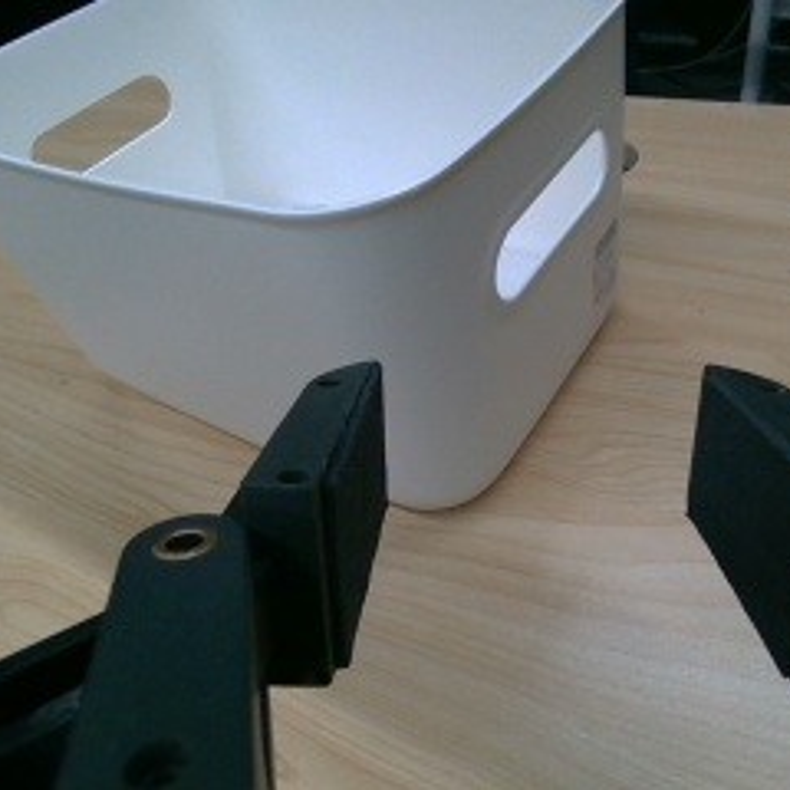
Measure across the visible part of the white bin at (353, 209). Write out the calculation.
Real span ≈ 25.1 cm
Opposite edges: (8, 253), (613, 253)
Apparent span = 613 - 8 = 605 px
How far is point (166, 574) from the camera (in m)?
0.064
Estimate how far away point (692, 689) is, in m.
0.228
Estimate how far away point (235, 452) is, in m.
0.328
